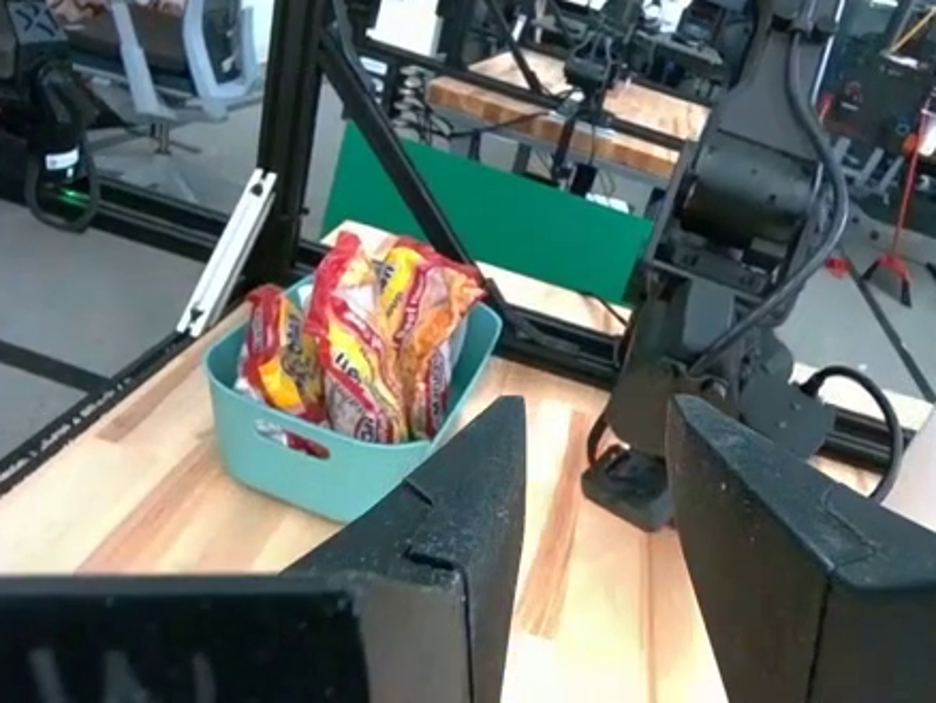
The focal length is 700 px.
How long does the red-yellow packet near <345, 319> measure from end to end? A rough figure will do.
12 cm
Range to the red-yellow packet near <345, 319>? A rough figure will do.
41 cm
